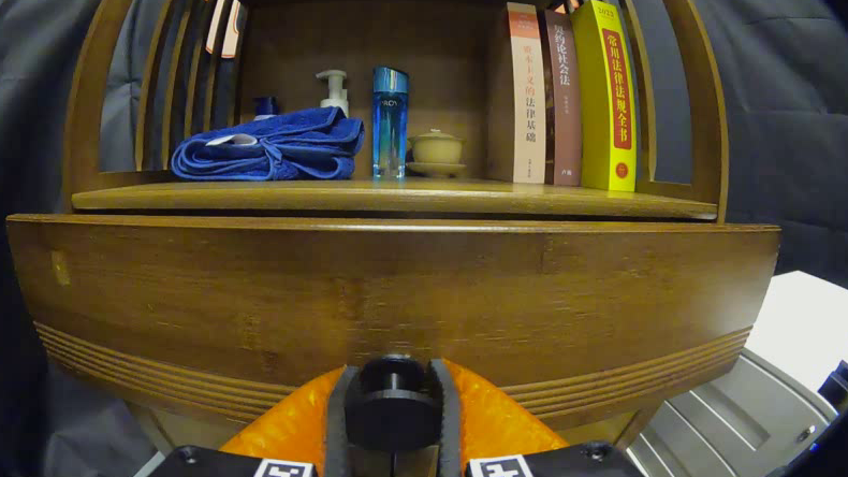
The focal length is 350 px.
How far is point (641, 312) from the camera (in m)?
0.16
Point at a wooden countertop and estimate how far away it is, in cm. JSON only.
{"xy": [659, 205], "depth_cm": 22.1}
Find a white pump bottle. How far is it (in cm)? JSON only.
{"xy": [335, 88], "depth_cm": 52.8}
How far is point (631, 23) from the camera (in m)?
0.28
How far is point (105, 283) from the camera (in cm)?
15.6
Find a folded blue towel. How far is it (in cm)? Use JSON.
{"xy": [268, 148], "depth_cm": 31.2}
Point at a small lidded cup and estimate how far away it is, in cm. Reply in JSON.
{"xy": [436, 150], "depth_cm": 50.1}
